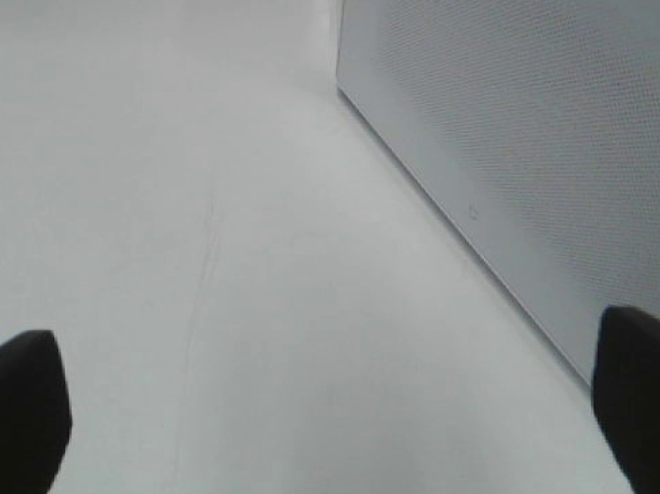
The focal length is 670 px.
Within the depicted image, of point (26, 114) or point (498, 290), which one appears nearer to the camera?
point (498, 290)

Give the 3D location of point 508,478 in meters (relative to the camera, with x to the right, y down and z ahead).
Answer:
(0.095, 0.123, 0.368)

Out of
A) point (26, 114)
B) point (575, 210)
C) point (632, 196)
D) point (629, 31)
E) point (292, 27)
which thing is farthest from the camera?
point (292, 27)

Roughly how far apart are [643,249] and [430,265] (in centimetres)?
15.2

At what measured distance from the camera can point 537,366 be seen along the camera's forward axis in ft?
1.34

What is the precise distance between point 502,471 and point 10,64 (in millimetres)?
474

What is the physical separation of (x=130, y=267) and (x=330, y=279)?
0.13m

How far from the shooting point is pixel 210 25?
0.59 metres

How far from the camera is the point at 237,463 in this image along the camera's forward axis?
0.36 m

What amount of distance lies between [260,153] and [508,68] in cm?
20.9

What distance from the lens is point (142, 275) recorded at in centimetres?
42.8

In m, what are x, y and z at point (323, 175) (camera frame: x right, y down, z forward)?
(-0.005, -0.053, 0.490)

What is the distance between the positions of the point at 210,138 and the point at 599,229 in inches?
11.41

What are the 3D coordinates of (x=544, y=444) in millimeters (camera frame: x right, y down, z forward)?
(119, 109, 380)

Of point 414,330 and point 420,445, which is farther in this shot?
point 414,330

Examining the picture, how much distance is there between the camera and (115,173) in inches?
18.77

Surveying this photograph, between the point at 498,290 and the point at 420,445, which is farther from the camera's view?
the point at 498,290

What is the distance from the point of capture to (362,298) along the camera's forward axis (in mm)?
428

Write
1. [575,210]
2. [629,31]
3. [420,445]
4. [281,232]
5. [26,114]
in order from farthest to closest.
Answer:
[26,114], [281,232], [420,445], [575,210], [629,31]

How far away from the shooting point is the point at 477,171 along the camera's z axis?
16.26 inches

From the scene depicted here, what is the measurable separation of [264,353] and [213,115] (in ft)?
0.69

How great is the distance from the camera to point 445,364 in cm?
40.5

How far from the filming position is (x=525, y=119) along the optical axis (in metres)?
0.36
